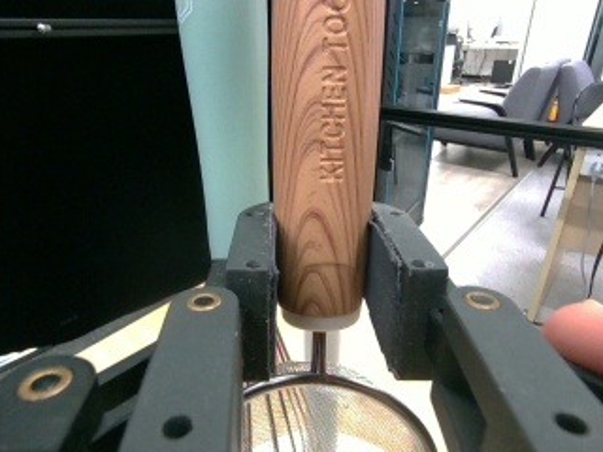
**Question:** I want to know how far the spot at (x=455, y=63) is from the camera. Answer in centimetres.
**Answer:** The depth is 418.9 cm.

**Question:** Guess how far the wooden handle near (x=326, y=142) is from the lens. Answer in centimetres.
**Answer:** About 8.8 cm from the camera.

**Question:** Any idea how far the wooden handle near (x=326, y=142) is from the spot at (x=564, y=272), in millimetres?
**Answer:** Close to 2068 mm.

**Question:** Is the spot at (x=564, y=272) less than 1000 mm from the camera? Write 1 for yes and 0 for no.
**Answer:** 0

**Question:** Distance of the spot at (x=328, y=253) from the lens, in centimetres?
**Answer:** 9.4 cm.

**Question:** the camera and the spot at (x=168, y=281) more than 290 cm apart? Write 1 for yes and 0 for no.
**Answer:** 0

